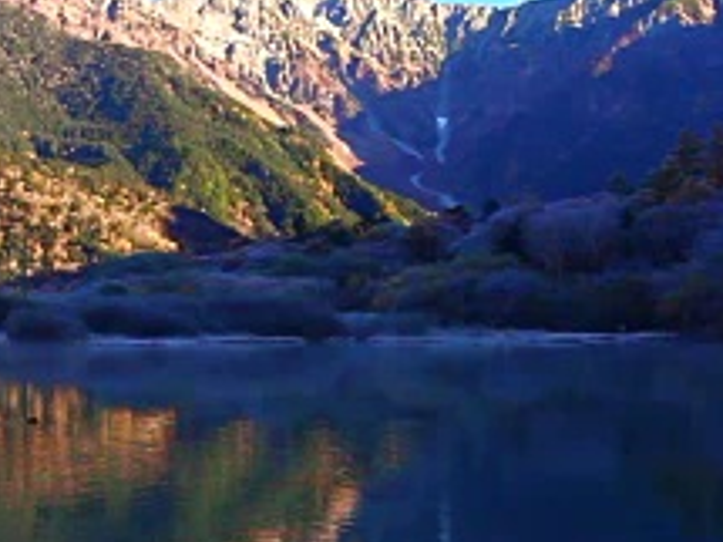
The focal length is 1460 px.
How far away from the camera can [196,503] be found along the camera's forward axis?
2082 cm

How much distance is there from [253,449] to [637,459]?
23.7 ft

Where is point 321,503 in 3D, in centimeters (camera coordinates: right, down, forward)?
(-60, 336, 2114)

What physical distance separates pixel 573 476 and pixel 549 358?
54.7 meters

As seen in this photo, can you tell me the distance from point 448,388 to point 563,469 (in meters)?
25.6

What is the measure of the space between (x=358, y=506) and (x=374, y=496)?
1110 millimetres

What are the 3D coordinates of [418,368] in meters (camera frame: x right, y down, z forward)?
(2.62, 4.62, 69.79)

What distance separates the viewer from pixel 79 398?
4480cm

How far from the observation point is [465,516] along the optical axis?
20.2m

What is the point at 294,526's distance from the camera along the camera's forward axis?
19.0 meters

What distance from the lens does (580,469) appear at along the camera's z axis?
25975mm

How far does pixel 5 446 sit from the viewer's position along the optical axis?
2901 centimetres

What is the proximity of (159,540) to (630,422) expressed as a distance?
20457mm

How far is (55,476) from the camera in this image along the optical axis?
2377cm

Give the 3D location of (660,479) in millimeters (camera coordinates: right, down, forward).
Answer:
(4831, 3411, 24494)

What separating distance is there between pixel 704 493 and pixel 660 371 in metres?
40.6

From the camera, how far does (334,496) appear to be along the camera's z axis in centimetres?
2191

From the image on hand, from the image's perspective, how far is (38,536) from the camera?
17.8 metres
